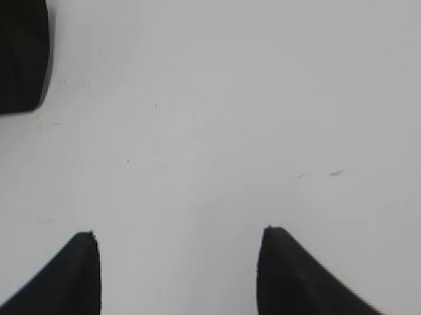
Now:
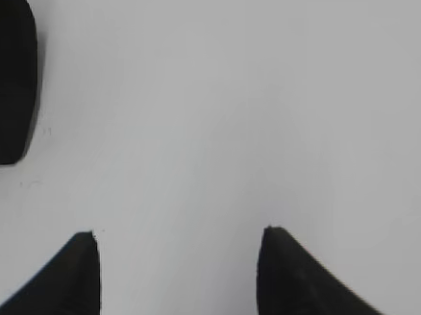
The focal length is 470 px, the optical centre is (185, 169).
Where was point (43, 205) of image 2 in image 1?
[63, 143]
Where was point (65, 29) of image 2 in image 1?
[73, 3]
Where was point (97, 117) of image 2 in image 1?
[110, 67]
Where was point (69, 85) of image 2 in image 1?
[81, 45]
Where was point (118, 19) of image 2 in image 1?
out of view
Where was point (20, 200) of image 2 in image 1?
[40, 141]
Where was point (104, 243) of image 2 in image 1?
[128, 169]
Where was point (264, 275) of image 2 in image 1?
on the gripper
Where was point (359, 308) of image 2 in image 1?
on the gripper
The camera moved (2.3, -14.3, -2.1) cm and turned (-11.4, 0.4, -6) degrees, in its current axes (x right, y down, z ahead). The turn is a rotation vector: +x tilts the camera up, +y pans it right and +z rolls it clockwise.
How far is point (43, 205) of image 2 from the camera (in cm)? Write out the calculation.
In image 1: (63, 143)
Lens distortion: small
Corrected for the turn = (63, 143) rotated by (11.4, -0.4, 6) degrees = (64, 33)
Parallax in y = 33 - 205 = -172 px
Pixels from centre = 33 - 169 = -136 px
Depth = (focal length × move down - pixels from centre × move ahead) / parallax = (470 × (-14.3) - (-136) × (-2.1)) / (-172) = (-6721 - 285.6) / (-172) = -7006.6 / (-172) = 40.7 cm
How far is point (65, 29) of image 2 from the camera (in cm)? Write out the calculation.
In image 1: (73, 3)
Lens distortion: small
Corrected for the turn = (73, 3) rotated by (11.4, -0.4, 6) degrees = (83, -125)
Parallax in y = -125 - 29 = -154 px
Pixels from centre = -125 - 169 = -294 px
Depth = (focal length × move down - pixels from centre × move ahead) / parallax = (470 × (-14.3) - (-294) × (-2.1)) / (-154) = (-6721 - 617.4) / (-154) = -7338.4 / (-154) = 47.7 cm
